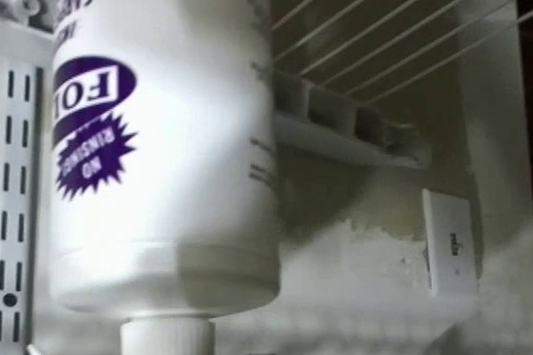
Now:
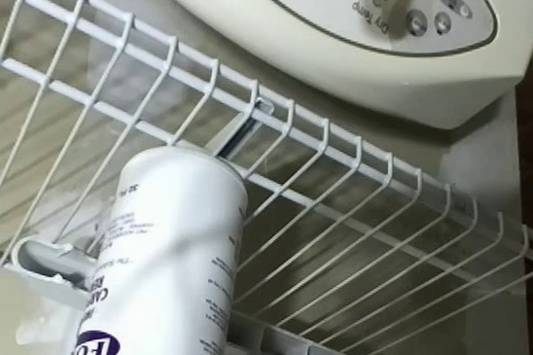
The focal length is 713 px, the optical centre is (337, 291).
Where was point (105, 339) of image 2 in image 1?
[109, 68]
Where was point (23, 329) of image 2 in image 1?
out of view
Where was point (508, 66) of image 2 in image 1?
out of view
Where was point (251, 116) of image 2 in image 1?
out of view
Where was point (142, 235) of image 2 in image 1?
out of view
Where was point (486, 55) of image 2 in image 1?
out of view
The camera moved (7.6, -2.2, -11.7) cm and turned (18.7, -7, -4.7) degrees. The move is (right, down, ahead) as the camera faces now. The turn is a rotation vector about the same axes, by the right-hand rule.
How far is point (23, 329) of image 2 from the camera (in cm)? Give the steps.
Same point in image 1: out of view, so can't triangulate
Estimated depth ≈ 60.0 cm
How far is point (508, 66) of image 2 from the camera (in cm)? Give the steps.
Same point in image 1: out of view, so can't triangulate
Estimated depth ≈ 67.2 cm
